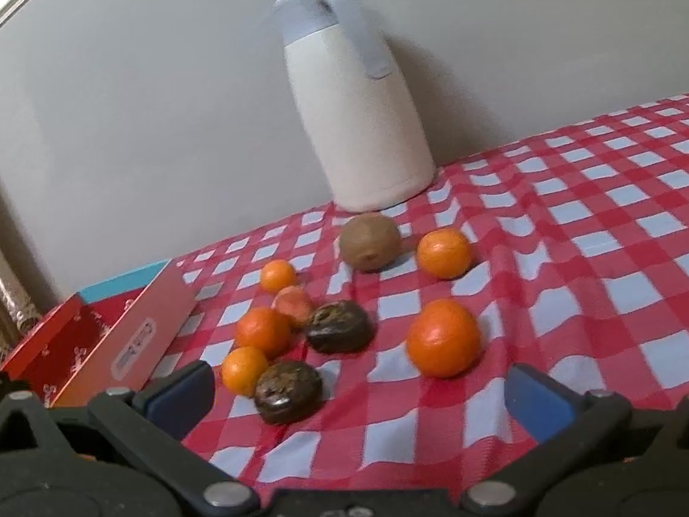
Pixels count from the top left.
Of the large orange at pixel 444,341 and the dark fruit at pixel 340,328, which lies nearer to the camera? The large orange.
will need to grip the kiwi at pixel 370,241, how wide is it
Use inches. 2.0 in or so.
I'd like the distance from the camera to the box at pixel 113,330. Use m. The depth is 0.311 m.
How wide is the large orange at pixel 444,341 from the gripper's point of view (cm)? It measures about 3.9 cm.
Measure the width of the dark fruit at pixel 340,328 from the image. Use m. 0.042 m or so.
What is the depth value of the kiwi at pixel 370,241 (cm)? Around 35.0 cm.
